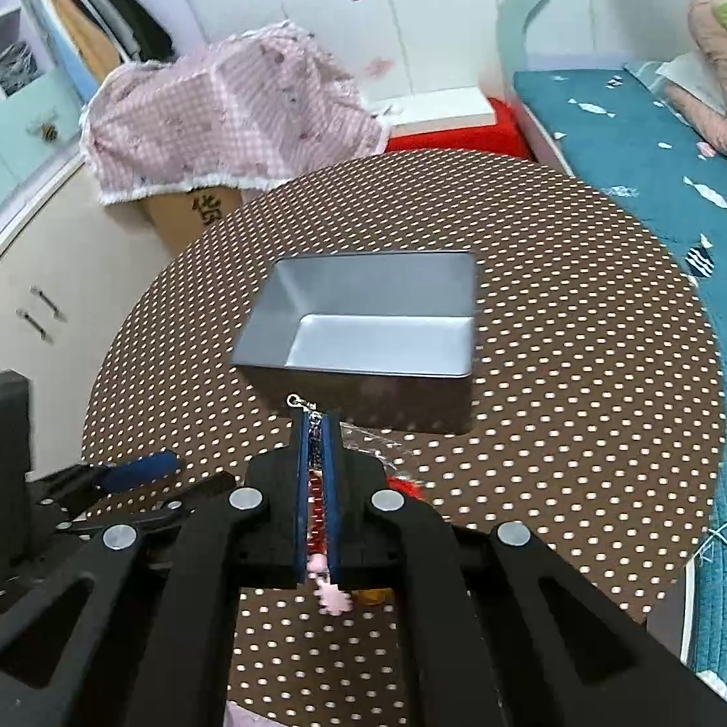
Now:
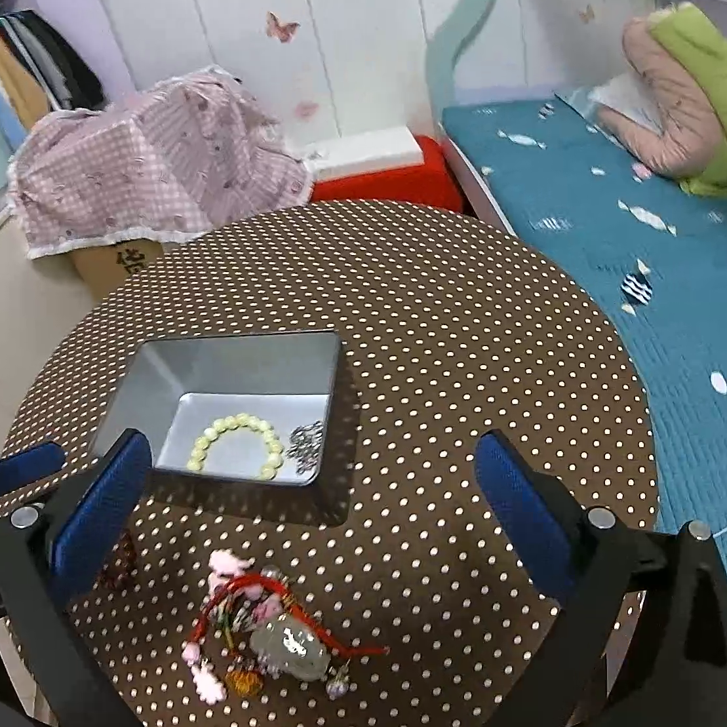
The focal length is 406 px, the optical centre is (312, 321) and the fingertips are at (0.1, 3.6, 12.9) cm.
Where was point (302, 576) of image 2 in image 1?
[431, 482]
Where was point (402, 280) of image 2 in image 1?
[497, 226]
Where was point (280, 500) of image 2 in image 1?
[411, 408]
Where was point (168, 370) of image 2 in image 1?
[296, 289]
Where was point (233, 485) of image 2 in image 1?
[374, 386]
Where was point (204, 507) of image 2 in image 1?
[334, 419]
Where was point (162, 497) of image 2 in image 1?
[291, 408]
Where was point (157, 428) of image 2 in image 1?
[281, 346]
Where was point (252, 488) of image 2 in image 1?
[392, 389]
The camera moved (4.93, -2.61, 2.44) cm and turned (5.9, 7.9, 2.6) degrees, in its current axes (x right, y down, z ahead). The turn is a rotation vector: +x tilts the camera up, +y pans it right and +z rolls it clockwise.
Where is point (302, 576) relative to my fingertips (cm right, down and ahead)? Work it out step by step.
In image 1: (431, 482)
Lens distortion: too large to triangulate
Depth ≈ 19.6 cm
Right of the camera ≈ -0.5 cm
Down from the camera ≈ 14.4 cm
From the fingertips = (right, down, depth) − fingertips = (-0.5, 14.4, 19.6) − (0.1, 3.6, 12.9) = (-0.6, 10.8, 6.7) cm
Between the fingers? no
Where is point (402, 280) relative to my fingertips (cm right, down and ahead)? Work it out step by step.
In image 1: (497, 226)
Lens distortion: too large to triangulate
Depth ≈ 34.7 cm
Right of the camera = (x − centre x) × depth ÷ focal length = (402 − 312) × 34.7 ÷ 406 = 7.7 cm
Down from the camera = (y − centre y) × depth ÷ focal length = (280 − 321) × 34.7 ÷ 406 = -3.5 cm
From the fingertips = (right, down, depth) − fingertips = (7.7, -3.5, 34.7) − (0.1, 3.6, 12.9) = (7.6, -7.1, 21.8) cm
Between the fingers? no
